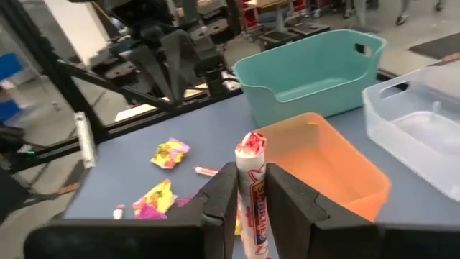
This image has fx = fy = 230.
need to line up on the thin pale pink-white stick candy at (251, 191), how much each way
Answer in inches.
left 0.1in, then down 0.1in
